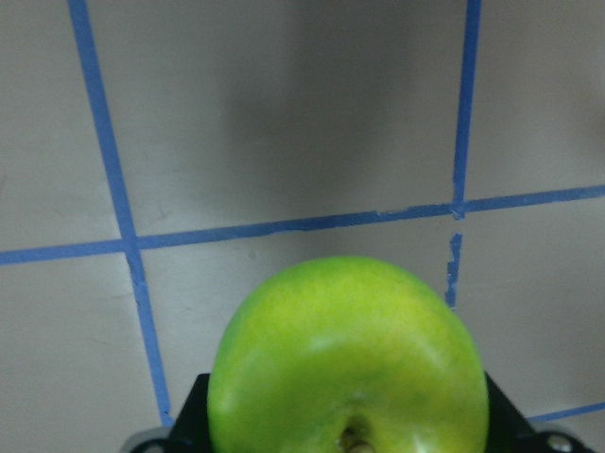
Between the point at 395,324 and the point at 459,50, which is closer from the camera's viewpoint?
the point at 395,324

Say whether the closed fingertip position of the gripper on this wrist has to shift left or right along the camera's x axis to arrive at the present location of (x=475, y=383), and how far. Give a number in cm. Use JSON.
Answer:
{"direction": "right", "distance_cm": 4.0}

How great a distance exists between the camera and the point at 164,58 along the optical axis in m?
0.26

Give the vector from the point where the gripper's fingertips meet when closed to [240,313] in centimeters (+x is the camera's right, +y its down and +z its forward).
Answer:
(-3.6, -2.6, 0.2)

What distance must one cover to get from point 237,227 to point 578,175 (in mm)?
264

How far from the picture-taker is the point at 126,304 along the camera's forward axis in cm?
31.6

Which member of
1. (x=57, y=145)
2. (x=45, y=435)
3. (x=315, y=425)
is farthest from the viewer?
(x=45, y=435)

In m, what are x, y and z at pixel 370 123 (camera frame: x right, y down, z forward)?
(0.044, -0.071, 0.295)

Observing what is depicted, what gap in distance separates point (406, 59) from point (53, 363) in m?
0.33

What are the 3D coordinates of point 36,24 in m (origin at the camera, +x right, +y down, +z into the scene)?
(-0.148, -0.113, 0.240)

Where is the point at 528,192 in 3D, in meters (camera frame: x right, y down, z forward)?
(0.173, -0.028, 0.338)

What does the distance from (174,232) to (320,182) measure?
0.11 m

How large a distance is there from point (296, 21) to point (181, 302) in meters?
0.21

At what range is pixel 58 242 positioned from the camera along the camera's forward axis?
29.0 cm

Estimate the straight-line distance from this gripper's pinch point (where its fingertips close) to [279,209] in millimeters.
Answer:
167

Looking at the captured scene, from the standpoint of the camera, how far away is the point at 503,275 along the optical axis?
36.5 cm

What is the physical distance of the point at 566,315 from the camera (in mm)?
396

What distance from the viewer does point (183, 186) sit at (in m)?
0.29

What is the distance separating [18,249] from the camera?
0.29 meters

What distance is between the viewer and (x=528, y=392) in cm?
42.8

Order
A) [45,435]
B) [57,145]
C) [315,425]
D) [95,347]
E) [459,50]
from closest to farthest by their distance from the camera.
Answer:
[315,425]
[57,145]
[459,50]
[95,347]
[45,435]

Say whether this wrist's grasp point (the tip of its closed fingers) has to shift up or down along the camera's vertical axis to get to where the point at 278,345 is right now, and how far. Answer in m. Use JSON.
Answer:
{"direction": "up", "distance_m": 0.019}

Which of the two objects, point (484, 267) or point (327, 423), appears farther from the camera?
point (484, 267)

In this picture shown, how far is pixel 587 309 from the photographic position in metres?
0.40

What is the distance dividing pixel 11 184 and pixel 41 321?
10.1cm

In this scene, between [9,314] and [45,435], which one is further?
[45,435]

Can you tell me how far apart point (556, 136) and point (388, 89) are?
0.449 ft
